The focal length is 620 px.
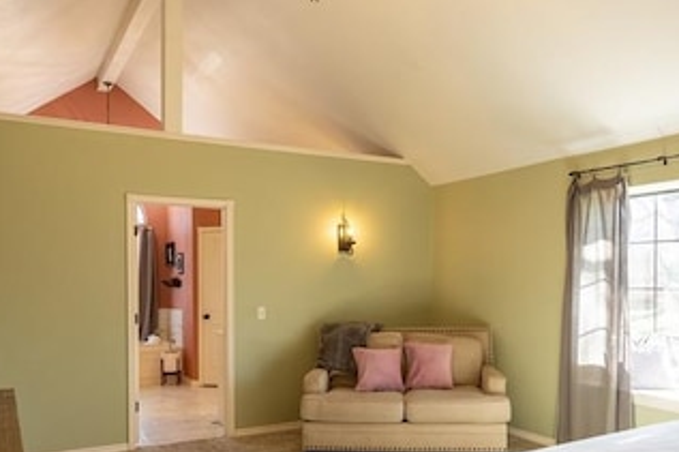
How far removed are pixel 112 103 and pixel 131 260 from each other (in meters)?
3.44

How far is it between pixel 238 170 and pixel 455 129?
6.13 ft

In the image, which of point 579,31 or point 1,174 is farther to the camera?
point 1,174

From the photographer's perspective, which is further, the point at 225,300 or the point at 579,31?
the point at 225,300

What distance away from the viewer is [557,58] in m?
3.87

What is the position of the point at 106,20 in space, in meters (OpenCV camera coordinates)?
(-2.02, -1.77, 5.75)

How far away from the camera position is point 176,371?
317 inches

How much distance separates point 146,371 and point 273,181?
385 cm

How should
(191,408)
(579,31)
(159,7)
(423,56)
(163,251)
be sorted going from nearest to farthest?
1. (579,31)
2. (423,56)
3. (159,7)
4. (191,408)
5. (163,251)

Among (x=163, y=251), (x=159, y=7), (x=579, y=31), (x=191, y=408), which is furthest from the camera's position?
(x=163, y=251)

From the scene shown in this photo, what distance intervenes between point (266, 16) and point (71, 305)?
2672 mm

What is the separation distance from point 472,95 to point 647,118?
1.25 meters

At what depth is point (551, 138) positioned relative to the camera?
467 cm

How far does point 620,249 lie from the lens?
421 centimetres

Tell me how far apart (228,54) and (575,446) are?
15.3ft

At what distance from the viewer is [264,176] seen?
550cm

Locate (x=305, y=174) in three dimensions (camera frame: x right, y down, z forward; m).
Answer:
(-0.29, -0.45, 5.67)

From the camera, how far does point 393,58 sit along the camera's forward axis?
4.72m

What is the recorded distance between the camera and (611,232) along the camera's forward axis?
169 inches

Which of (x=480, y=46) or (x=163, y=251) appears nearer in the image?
(x=480, y=46)

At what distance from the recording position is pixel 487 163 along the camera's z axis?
5.42 m

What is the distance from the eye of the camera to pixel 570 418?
443 centimetres

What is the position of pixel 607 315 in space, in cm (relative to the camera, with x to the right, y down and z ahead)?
(193, 65, 425)
